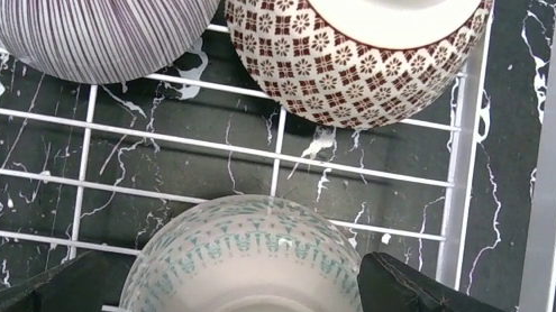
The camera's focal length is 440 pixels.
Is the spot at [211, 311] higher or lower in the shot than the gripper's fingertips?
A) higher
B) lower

B) lower

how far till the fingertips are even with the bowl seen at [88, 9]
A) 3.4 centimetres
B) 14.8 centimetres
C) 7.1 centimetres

C) 7.1 centimetres

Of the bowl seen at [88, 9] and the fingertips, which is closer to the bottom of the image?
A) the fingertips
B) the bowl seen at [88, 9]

A) the fingertips

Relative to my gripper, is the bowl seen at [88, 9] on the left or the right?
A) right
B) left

B) left

